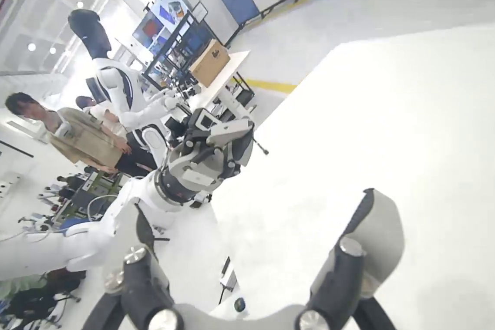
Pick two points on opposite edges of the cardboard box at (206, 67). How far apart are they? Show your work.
Physical span ≈ 32.1 cm
Endpoints: (197, 79), (223, 47)
Apparent span = √((223 − 197)² + (79 − 47)²) = 41 px
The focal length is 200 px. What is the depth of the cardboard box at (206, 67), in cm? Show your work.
Distance = focal length × physical span / apparent span = 200 × 32.1 / 41 = 156.6 cm
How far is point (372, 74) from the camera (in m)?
0.408
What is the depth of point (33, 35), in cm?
351.4
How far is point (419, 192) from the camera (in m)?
0.249
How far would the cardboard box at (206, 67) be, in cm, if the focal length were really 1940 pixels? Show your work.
Distance = focal length × physical span / apparent span = 1940 × 32.1 / 41 = 1518.9 cm
